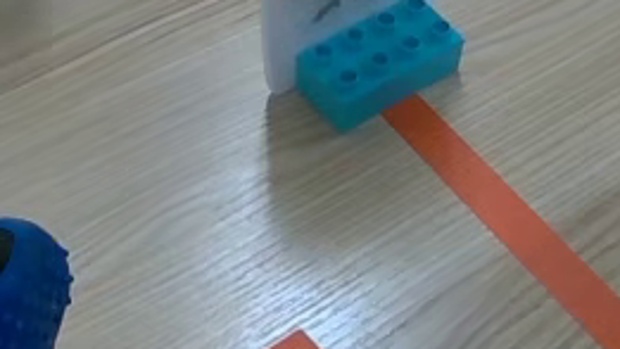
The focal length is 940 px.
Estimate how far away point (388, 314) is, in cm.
33.0
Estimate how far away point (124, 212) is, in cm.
35.0
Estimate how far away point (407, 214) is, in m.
0.353
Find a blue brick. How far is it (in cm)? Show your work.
Position in the image: (395, 51)
Endpoints: (309, 98), (451, 25)
Size in the image = √((451 − 309)² + (98 − 25)²) = 160 px
Actual size ≈ 6.6 cm
Distance = focal length × actual size ÷ size in the image = 940 × 6.6 ÷ 160 = 38.8 cm
